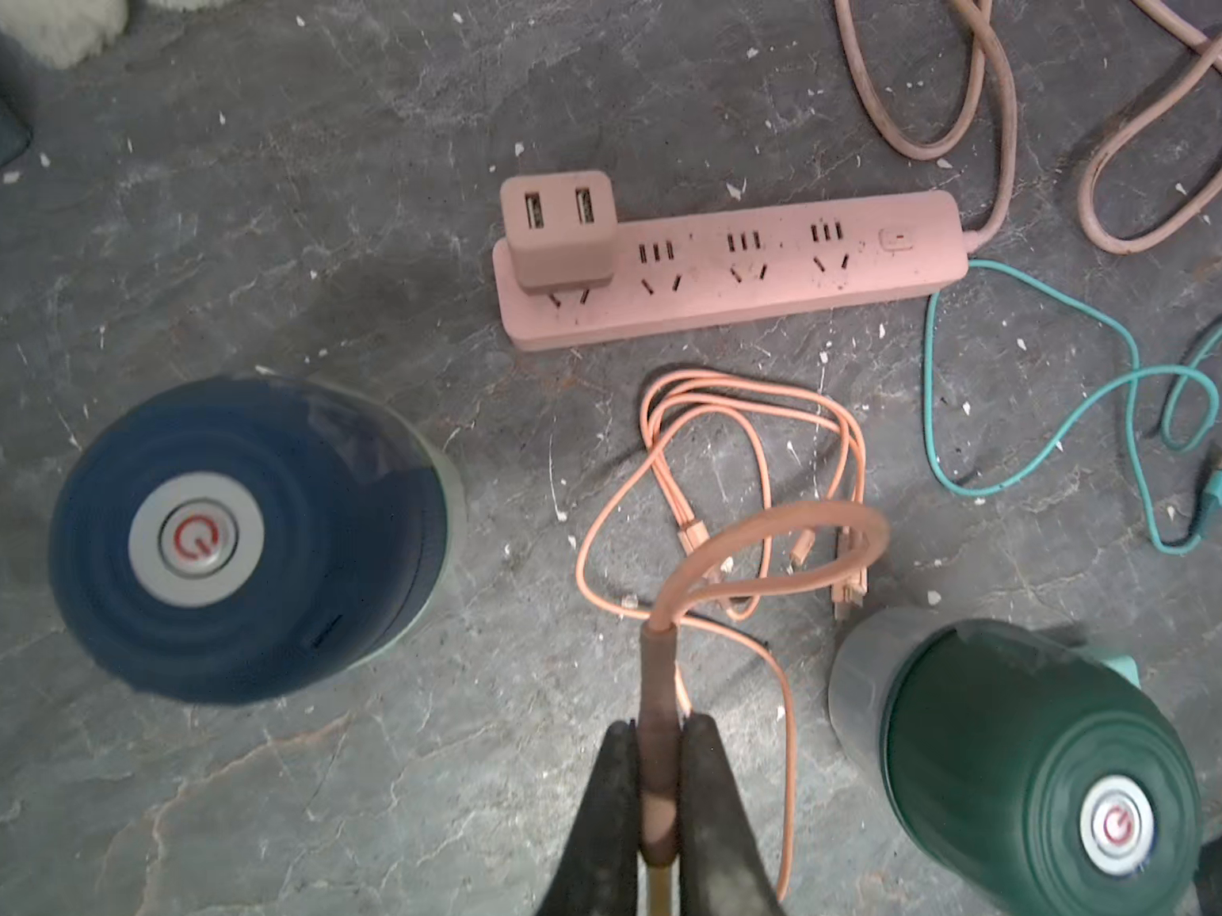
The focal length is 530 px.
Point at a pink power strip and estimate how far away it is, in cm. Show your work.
Location: (718, 269)
Opposite edges: (500, 298), (962, 231)
Span in pixels = √((962 − 500)² + (298 − 231)²) = 467 px
Real span ≈ 22.7 cm
Distance = focal length × real span / span in pixels = 530 × 22.7 / 467 = 25.8 cm
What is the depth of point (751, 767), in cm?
25.6
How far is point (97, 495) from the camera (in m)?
0.13
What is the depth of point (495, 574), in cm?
24.6
